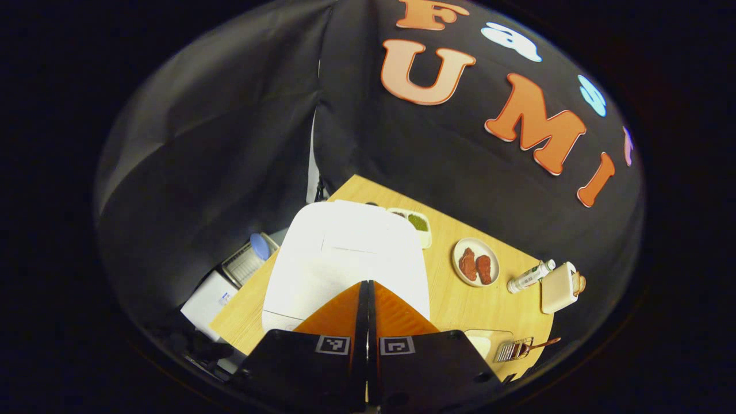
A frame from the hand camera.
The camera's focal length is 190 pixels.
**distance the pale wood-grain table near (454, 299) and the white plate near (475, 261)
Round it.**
Estimated: 18 cm.

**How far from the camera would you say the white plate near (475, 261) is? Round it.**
About 52 cm from the camera.

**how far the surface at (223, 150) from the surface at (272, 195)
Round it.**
Around 39 cm.

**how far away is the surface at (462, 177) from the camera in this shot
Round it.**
It's about 62 cm away.

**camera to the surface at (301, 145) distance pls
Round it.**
Roughly 79 cm from the viewpoint.

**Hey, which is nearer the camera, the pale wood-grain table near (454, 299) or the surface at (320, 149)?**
The pale wood-grain table near (454, 299) sits closer.

